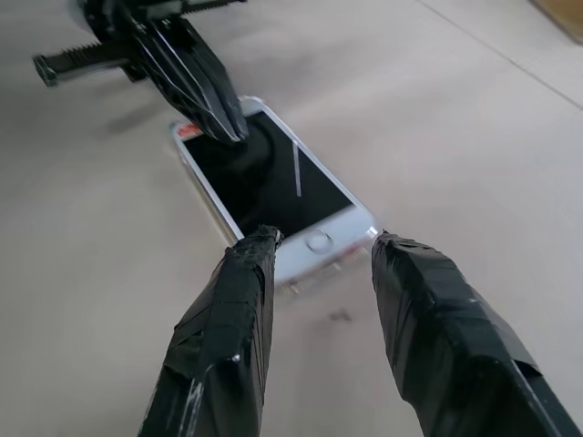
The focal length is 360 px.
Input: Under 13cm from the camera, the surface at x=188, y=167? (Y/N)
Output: N
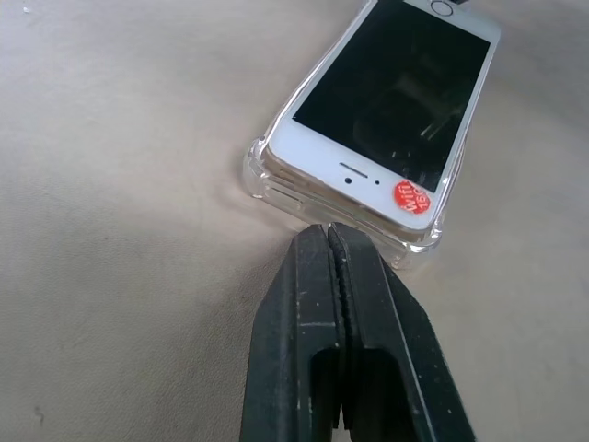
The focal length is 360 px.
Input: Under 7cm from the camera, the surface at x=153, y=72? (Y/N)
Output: N
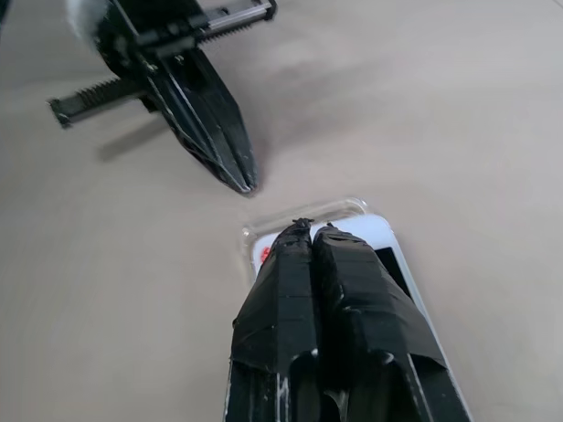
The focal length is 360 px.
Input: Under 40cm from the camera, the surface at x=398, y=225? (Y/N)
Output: Y
